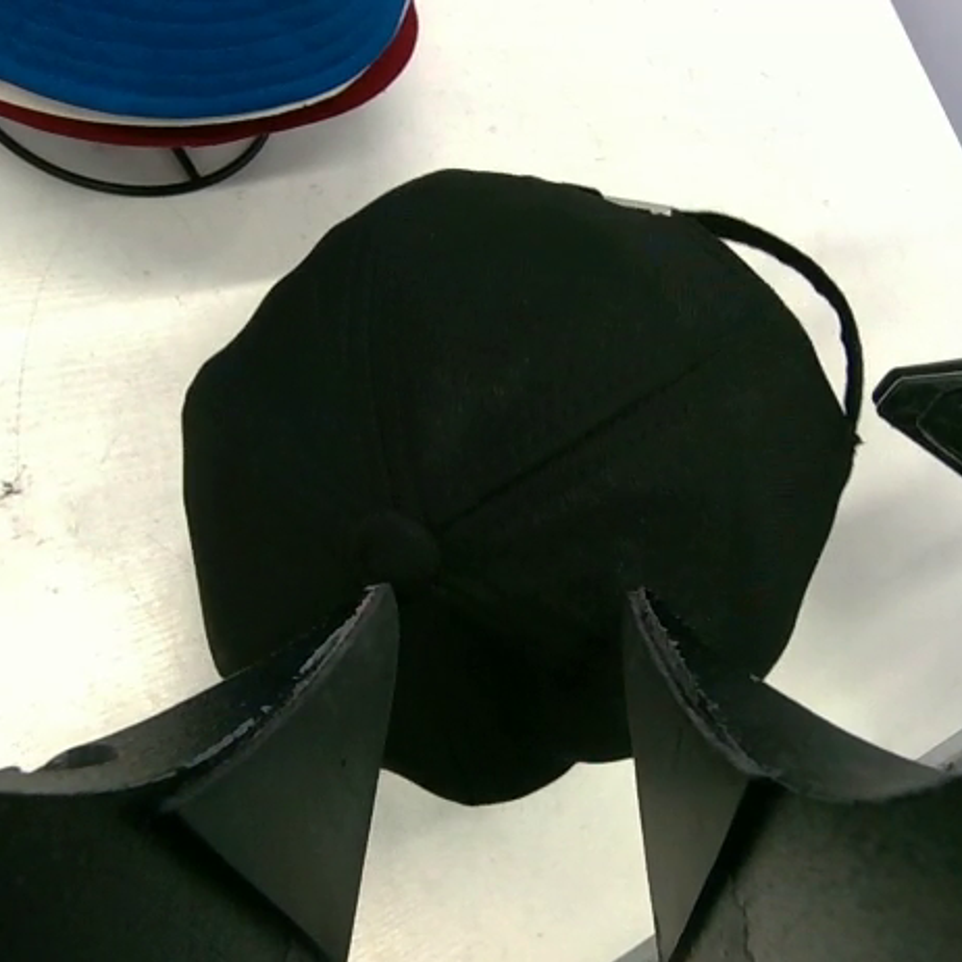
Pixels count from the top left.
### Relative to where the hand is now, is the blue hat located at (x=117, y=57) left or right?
left

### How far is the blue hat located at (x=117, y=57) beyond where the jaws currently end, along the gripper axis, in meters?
0.193 m

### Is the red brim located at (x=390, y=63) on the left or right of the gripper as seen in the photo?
left

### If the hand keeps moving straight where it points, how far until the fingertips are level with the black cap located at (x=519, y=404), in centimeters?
3.3 cm

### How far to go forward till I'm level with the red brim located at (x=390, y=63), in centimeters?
26.5 cm

